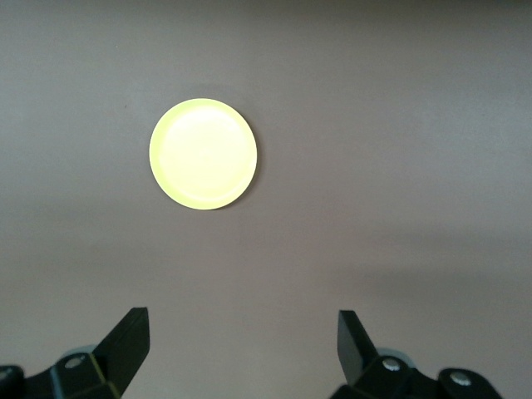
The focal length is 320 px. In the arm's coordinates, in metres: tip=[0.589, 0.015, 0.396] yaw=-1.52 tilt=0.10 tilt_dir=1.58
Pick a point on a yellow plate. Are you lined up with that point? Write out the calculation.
Yellow plate: at (202, 145)
Where the gripper would land: (283, 209)
Error right in the image: about -0.139 m
Error up in the image: about 0.112 m
Image right, in the arm's axes = (cos(yaw), sin(yaw)) = (cos(-1.52), sin(-1.52)) = (0.051, -0.999)
Image up, in the arm's axes = (-sin(yaw), cos(yaw)) = (0.999, 0.051)
Move = error right * image right + error up * image up = -0.139 * (0.051, -0.999) + 0.112 * (0.999, 0.051) = (0.105, 0.145) m
Goal = tip + move = (0.589, 0.015) + (0.105, 0.145) = (0.694, 0.160) m
Distance to move = sqrt(0.105^2 + 0.145^2) = 0.179 m
Lined up (within 0.02 m)? 0.179 >= 0.02, so no
